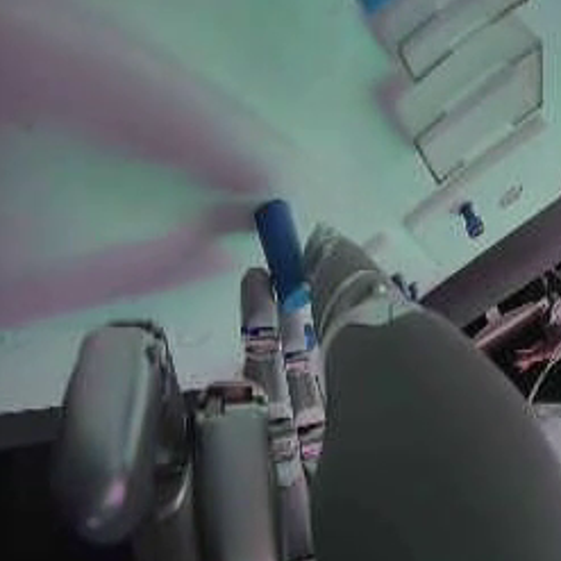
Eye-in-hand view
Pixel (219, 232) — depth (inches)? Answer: 6
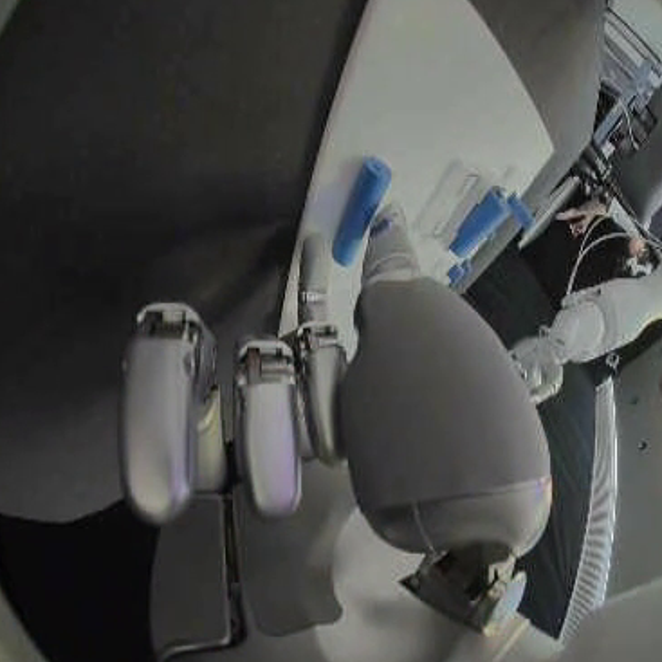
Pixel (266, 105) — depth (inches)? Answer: 3
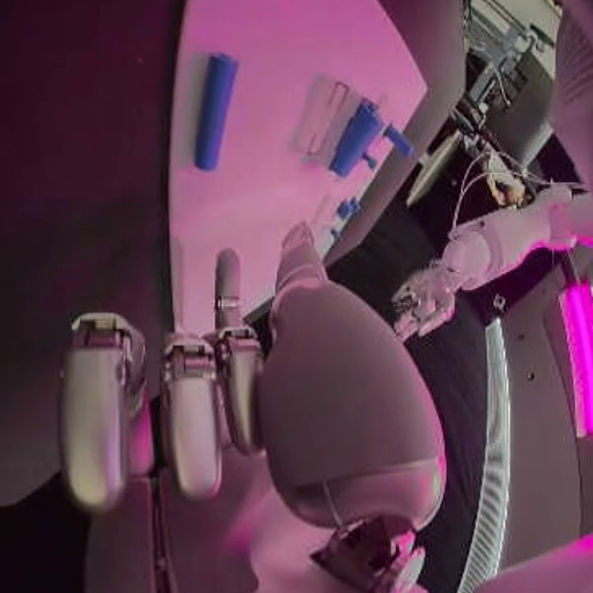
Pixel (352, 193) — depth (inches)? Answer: 14
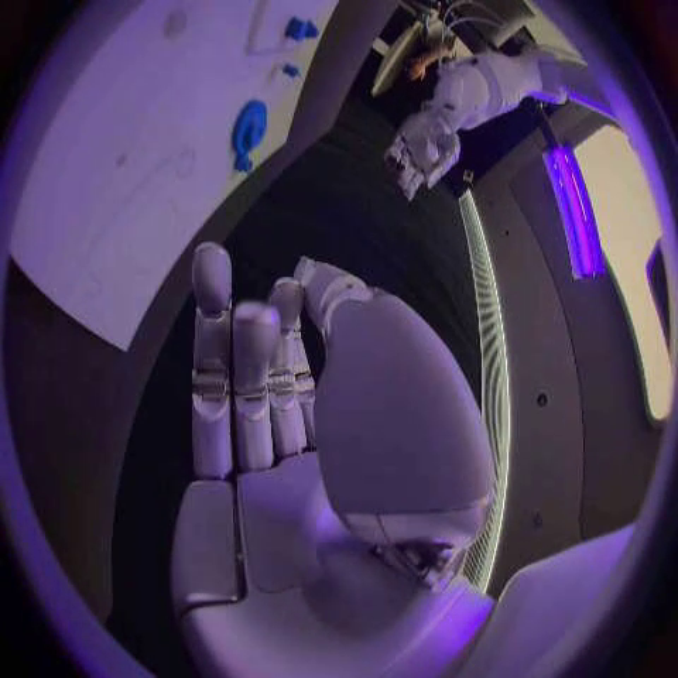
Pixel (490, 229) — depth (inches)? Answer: 68
